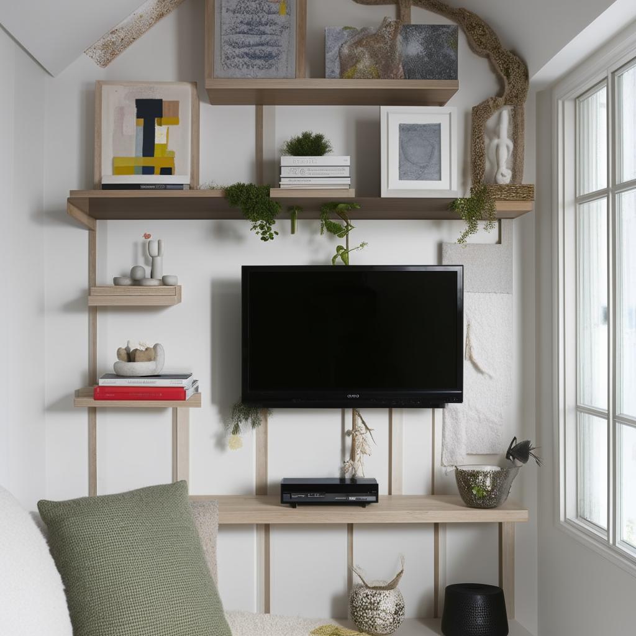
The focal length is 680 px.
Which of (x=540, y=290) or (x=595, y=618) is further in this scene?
(x=540, y=290)

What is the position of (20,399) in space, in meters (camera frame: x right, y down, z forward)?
(-1.19, 0.32, 2.70)

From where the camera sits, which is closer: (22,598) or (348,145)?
(22,598)

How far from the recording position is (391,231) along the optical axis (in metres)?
3.04

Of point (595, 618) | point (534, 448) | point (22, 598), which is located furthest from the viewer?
point (534, 448)

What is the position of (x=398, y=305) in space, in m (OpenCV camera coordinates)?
(0.34, -0.05, 2.88)

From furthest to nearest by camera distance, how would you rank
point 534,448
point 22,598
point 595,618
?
1. point 534,448
2. point 595,618
3. point 22,598

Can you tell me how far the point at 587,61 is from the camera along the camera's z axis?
2.61 metres

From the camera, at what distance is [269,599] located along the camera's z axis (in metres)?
2.97

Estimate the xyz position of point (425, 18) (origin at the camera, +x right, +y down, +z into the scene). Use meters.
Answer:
(0.48, -1.34, 3.03)

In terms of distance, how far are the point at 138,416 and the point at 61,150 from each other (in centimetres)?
121

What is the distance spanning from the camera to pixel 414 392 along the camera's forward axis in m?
2.87

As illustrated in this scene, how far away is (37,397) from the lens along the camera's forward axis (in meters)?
2.88

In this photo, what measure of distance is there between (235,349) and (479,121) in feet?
4.84

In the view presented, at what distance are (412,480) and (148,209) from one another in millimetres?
1648

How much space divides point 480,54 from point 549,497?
1960 millimetres

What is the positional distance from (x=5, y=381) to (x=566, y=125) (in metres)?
2.46

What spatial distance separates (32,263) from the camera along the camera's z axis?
2.82m

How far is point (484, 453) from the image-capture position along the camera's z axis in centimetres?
304

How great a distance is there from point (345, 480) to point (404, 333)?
0.68 meters

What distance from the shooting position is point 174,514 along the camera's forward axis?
181 cm

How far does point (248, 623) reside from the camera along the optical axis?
1904 mm

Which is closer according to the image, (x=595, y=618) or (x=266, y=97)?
(x=595, y=618)
